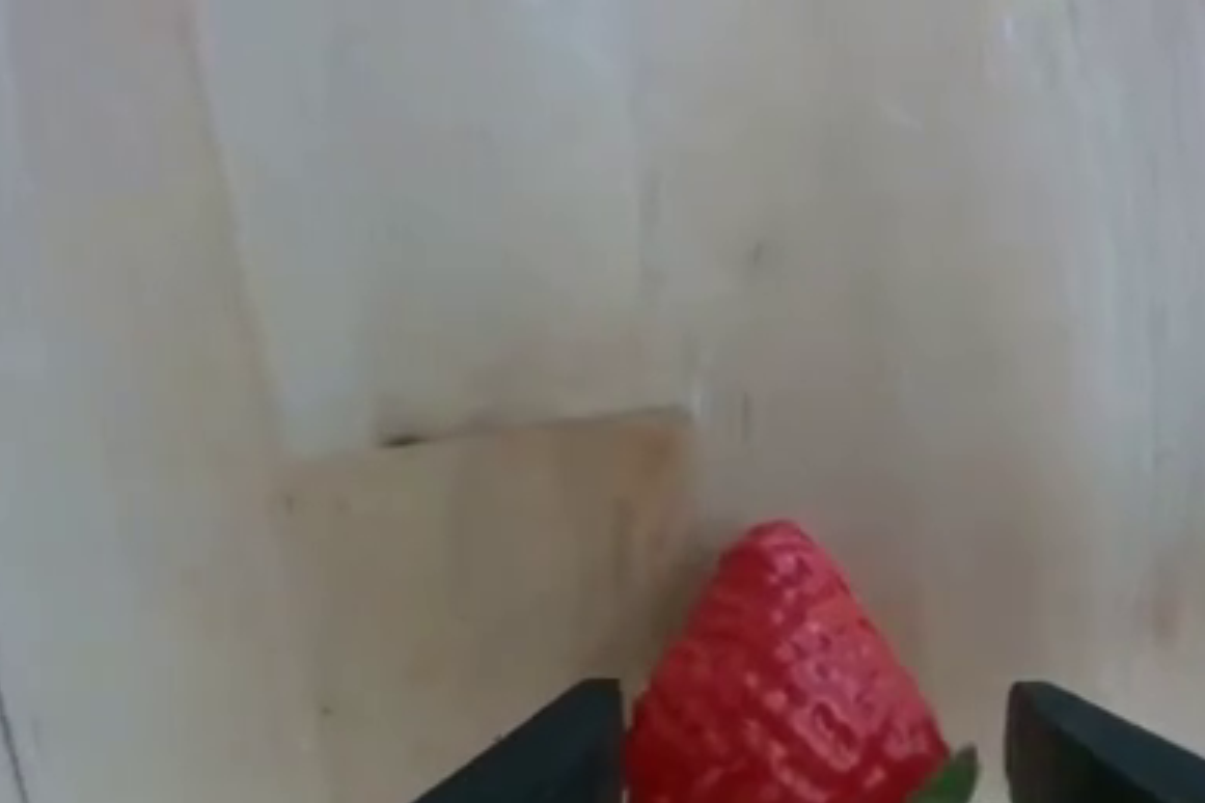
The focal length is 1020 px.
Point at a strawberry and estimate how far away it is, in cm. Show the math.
Location: (789, 751)
Opposite edges: (631, 802), (882, 635)
Span in the image = √((882 - 631)² + (802 - 635)²) = 301 px
Actual span ≈ 3.0 cm
Distance from the camera = focal length · actual span / span in the image = 1020 · 3.0 / 301 = 10.2 cm
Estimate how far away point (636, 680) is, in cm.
11.6
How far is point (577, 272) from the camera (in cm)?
10.9
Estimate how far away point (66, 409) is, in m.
0.105
